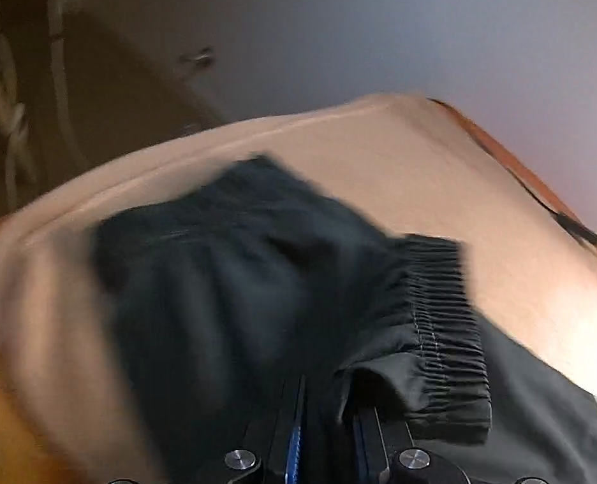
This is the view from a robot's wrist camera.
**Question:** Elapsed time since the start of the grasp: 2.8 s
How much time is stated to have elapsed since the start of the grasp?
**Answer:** 2.8 s

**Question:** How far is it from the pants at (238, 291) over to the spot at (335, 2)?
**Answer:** About 59.6 centimetres apart.

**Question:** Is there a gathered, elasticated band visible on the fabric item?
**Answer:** Yes, there is.

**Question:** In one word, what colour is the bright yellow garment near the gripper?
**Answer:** Black

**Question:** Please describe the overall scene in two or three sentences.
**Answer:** A dark garment with a gathered, elasticated band lies on a beige, cloth-like surface, with the gripper's jaws at the bottom of the view. A pale wall or panel stands behind the surface, and a dark cable is visible at the right. Parts of the image are blurred.

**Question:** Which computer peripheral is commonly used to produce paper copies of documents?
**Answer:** A printer

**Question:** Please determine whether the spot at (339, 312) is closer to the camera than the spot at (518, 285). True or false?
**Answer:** true

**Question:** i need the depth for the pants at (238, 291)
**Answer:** It's 14.2 centimetres away.

